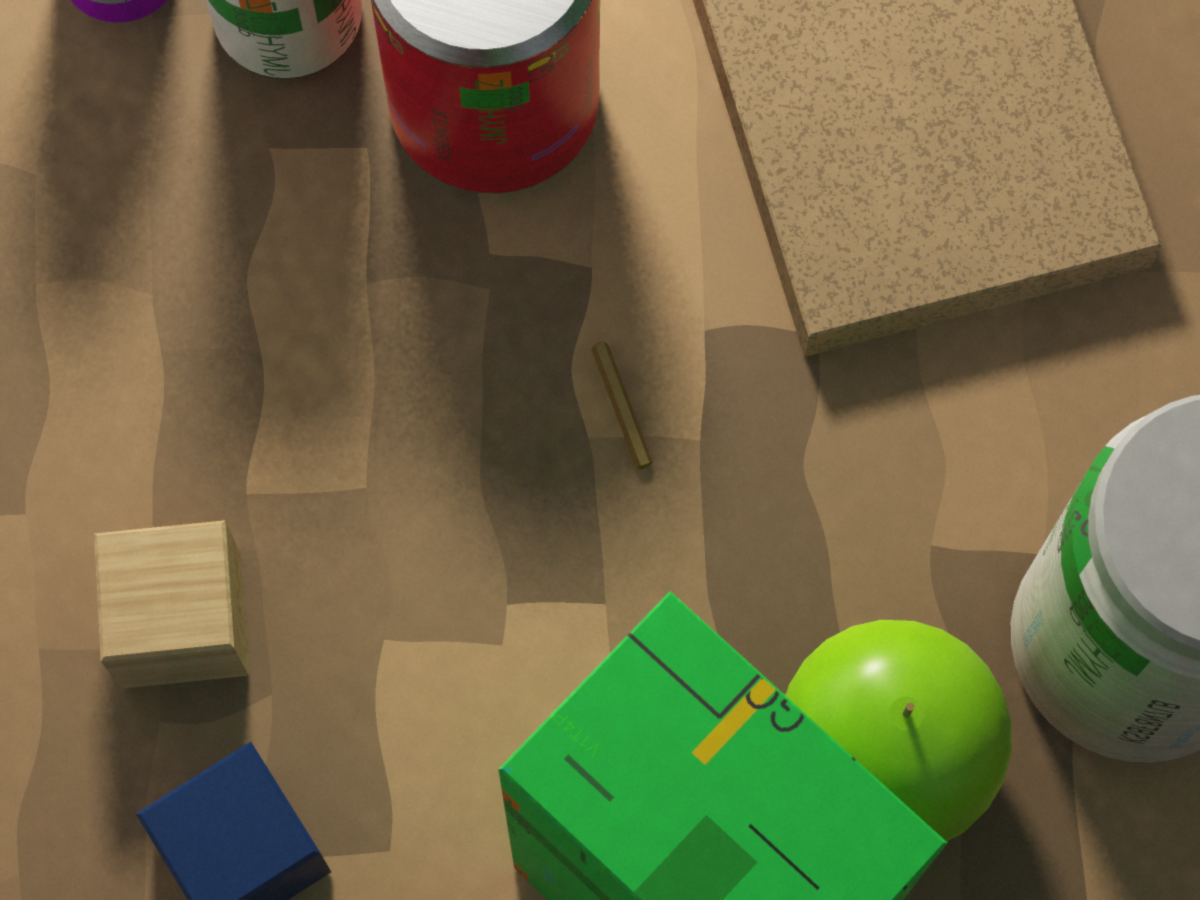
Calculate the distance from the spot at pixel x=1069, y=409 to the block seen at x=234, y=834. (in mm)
approx 315 millimeters
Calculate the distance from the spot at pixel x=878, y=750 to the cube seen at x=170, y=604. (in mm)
approx 227 millimeters
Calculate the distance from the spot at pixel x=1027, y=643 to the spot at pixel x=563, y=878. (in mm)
approx 176 millimeters
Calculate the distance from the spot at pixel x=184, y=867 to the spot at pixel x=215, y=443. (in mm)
approx 156 millimeters
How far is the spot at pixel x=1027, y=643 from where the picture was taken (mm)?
873 millimeters.
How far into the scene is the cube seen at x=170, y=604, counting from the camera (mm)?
Looks like 866 millimeters.
